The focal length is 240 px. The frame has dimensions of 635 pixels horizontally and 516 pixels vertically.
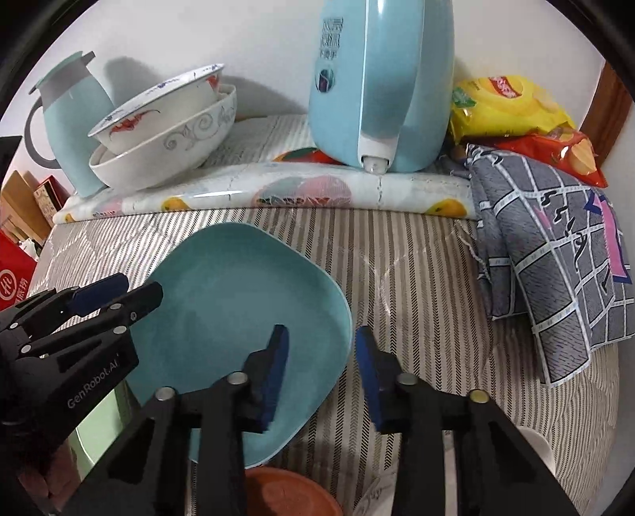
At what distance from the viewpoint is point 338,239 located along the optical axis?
18.8cm

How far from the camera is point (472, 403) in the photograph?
0.06 metres

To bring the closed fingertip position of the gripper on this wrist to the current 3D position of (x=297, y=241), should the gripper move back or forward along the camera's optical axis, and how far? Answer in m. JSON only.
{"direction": "forward", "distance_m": 0.059}

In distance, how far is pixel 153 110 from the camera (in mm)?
141

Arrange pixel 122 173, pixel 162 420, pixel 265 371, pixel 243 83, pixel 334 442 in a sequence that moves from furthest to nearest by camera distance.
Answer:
pixel 243 83 > pixel 122 173 > pixel 334 442 > pixel 265 371 > pixel 162 420

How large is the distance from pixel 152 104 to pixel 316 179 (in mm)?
166

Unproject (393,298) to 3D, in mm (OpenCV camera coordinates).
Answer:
(49, 20, 165)

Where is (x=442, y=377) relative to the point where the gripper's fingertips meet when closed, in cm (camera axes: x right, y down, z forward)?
(7.8, 3.4, 0.8)

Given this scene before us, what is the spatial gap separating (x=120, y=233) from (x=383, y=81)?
28.7 centimetres

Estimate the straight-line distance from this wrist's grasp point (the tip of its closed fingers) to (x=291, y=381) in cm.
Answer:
3.5

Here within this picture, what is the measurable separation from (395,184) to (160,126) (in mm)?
217

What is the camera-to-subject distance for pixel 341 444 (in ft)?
0.40

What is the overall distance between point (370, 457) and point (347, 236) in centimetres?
16.0

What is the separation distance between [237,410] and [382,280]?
133 millimetres

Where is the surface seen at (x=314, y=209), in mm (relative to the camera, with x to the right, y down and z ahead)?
(-6, -51, 203)

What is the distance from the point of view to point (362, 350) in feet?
0.34

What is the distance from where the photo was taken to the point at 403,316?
0.520 ft

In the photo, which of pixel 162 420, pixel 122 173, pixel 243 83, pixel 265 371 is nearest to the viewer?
pixel 162 420

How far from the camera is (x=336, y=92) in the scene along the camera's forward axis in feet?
0.53

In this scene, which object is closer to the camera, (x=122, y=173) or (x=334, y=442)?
(x=334, y=442)

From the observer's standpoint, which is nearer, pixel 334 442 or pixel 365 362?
pixel 365 362

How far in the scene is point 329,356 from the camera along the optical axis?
13.4 cm

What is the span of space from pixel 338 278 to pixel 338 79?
0.16 m

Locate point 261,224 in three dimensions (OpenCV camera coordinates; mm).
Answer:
(-51, -38, 197)

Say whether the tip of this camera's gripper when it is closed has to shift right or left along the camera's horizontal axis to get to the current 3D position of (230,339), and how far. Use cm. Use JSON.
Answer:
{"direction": "left", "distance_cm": 6.2}

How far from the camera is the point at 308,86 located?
265 millimetres

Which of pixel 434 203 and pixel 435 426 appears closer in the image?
pixel 435 426
